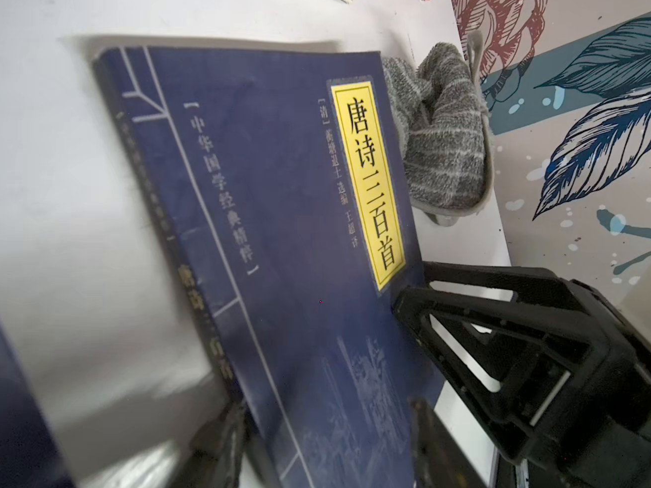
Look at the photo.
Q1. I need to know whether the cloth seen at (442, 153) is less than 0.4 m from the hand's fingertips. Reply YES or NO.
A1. YES

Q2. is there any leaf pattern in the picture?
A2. yes, on the right side

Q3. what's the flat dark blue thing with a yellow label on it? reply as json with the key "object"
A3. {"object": "book"}

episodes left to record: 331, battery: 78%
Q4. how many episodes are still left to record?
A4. 331 episodes

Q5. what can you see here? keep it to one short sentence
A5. a blue chinese book, a grey striped fabric item, black gripper fingers, a white surface and a leaf-patterned backdrop.

